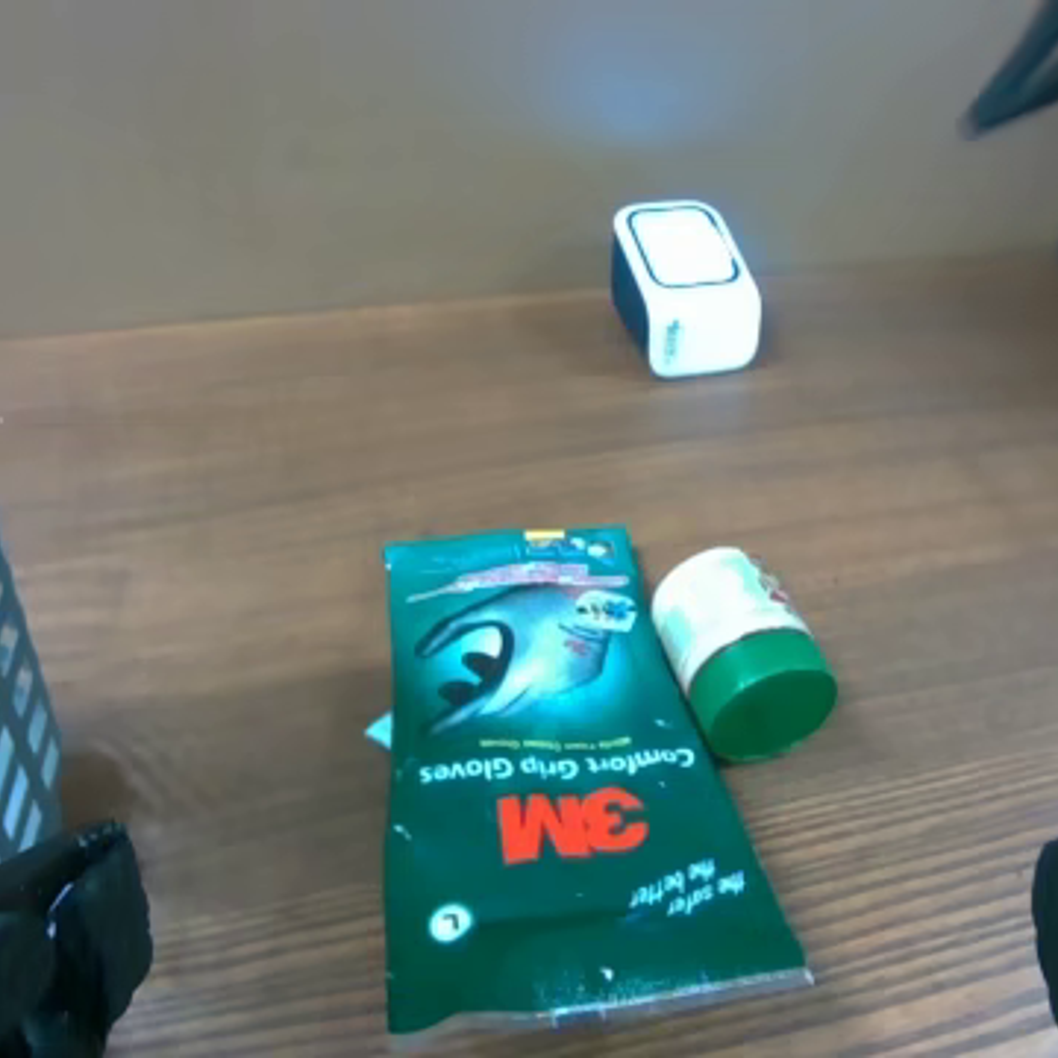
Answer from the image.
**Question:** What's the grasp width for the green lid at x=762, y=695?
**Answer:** Close to 2.4 inches.

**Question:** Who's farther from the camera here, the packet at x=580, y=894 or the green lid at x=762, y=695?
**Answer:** The green lid, by depth.

